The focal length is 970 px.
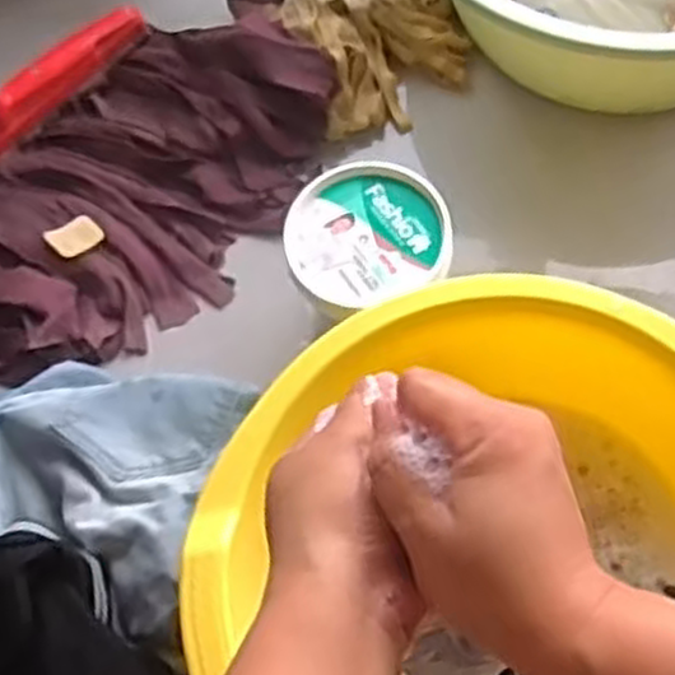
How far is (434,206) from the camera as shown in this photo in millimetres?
777

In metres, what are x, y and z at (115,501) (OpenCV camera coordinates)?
(-0.160, 0.119, 0.751)

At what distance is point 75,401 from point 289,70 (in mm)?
368

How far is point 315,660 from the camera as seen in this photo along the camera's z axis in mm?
320

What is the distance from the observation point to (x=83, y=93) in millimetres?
1002

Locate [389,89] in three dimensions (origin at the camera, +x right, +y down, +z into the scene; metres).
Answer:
(0.053, -0.250, 0.972)

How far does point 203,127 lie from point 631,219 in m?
0.437

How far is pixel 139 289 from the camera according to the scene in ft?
2.999

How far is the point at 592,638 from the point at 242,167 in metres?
0.709

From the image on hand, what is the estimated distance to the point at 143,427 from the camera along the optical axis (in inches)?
30.89

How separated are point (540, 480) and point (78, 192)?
73.0 centimetres

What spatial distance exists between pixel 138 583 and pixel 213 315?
0.284 metres

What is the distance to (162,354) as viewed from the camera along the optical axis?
0.904 metres

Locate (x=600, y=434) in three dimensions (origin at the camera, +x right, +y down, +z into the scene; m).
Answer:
(0.213, 0.079, 0.773)

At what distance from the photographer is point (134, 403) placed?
2.593ft

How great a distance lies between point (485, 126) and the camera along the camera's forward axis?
40.07 inches

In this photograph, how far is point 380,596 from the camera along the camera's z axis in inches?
13.56
